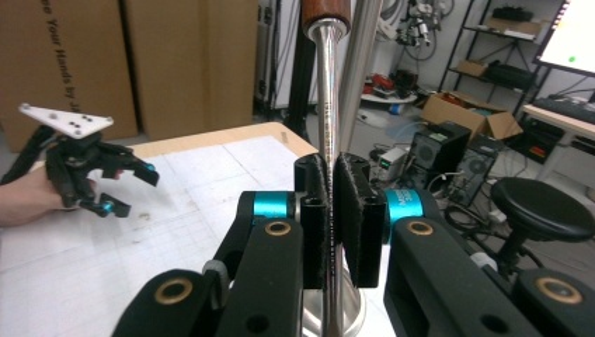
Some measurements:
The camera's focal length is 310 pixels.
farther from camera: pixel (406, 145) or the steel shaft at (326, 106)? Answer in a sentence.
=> From the camera's viewpoint, the farther of pixel (406, 145) and the steel shaft at (326, 106) is pixel (406, 145).
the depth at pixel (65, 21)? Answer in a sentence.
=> Pixel (65, 21) has a depth from the camera of 151.0 centimeters.
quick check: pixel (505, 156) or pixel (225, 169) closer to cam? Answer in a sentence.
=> Of pixel (505, 156) and pixel (225, 169), the one in front from the camera's view is pixel (225, 169).
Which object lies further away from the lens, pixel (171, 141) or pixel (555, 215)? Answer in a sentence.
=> Of pixel (171, 141) and pixel (555, 215), the camera is farther from pixel (555, 215).
